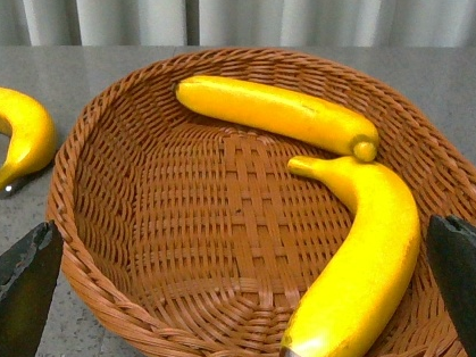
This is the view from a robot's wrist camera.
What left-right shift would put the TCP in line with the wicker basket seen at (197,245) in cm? 0.6 centimetres left
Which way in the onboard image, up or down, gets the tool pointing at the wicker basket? down
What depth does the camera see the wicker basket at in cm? approximately 29.6 centimetres
